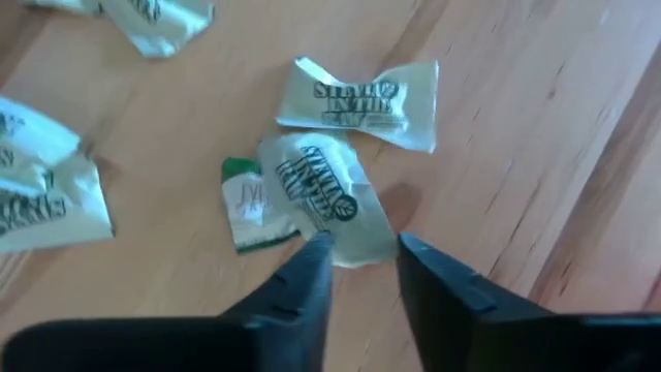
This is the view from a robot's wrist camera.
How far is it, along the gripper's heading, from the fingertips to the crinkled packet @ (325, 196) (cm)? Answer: It's 0.6 cm.
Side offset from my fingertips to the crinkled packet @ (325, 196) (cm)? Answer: 1.4 cm left, roughly.
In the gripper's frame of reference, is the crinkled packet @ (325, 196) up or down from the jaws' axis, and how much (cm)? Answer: Approximately 1.4 cm up.
